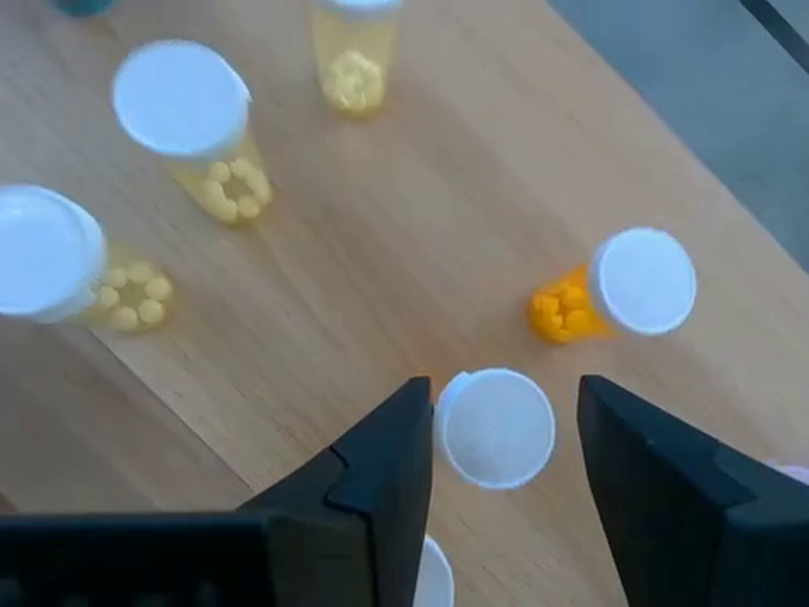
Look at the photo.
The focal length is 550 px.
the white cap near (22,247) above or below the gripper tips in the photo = Above.
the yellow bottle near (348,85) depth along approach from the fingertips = 0.10 m.
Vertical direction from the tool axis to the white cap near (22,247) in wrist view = Up.
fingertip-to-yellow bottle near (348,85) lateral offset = Left by 0.05 m.
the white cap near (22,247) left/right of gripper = Left.
